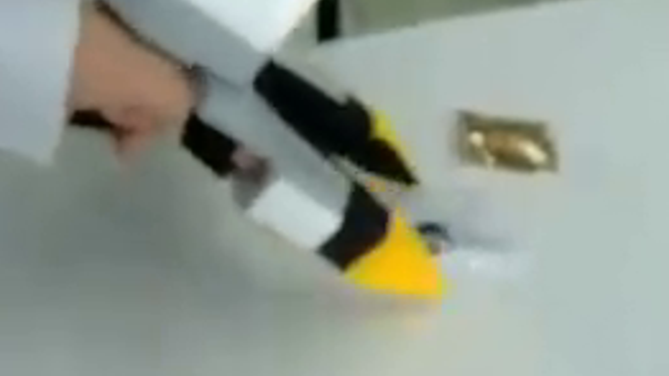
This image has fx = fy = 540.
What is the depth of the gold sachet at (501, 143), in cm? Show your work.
True span ≈ 6.9 cm
Edges: (453, 136), (557, 152)
Span in pixels = √((557 − 453)² + (152 − 136)²) = 105 px
Distance = focal length × true span / span in pixels = 540 × 6.9 / 105 = 35.5 cm
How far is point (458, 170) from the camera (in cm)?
31.6
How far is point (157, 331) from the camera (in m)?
0.218
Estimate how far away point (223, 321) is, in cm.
22.5
